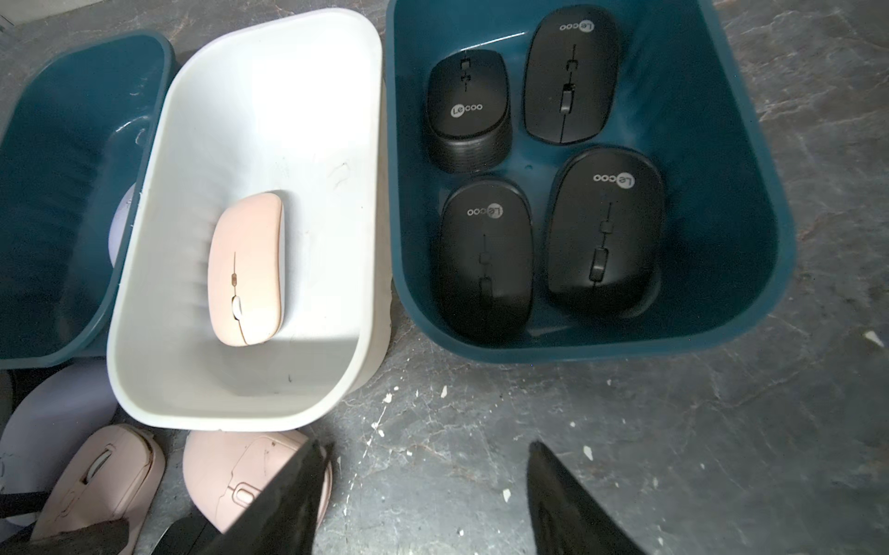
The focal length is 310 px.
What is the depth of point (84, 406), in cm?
23.0
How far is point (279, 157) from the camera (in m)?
0.26
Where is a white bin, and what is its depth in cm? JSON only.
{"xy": [273, 116], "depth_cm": 26.0}
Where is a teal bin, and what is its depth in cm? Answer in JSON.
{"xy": [683, 116], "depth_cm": 16.7}
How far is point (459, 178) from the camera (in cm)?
21.9
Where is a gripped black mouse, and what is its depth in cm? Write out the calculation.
Position in the image: (606, 218)
Opposite edges: (588, 313), (621, 148)
Size in pixels = √((621 - 588)² + (313 - 148)²) = 168 px
Real size ≈ 8.9 cm
Depth = focal length × real size / size in pixels = 310 × 8.9 / 168 = 16.4 cm
